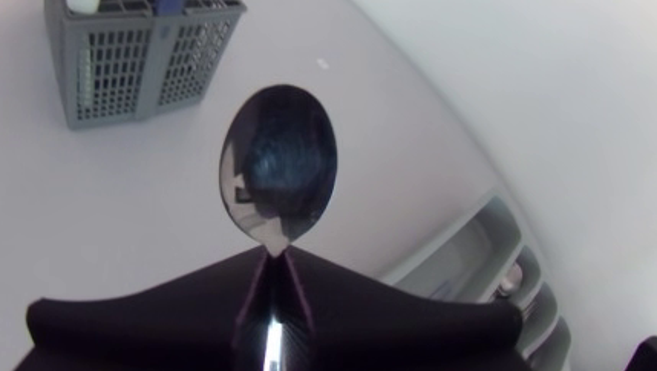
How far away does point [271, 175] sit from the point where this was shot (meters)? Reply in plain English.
Point [271, 175] is at a depth of 0.082 m.

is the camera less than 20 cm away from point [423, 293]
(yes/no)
No

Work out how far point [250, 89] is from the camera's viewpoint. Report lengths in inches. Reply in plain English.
The distance between the lens and point [250, 89] is 15.1 in.

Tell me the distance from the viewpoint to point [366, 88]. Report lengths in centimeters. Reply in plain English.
Point [366, 88] is at a depth of 52.1 cm.

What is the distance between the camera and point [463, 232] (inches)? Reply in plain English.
The camera is separated from point [463, 232] by 17.9 in.

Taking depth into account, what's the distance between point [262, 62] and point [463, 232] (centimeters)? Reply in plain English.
The real-world distance between point [262, 62] and point [463, 232] is approximately 35.2 cm.

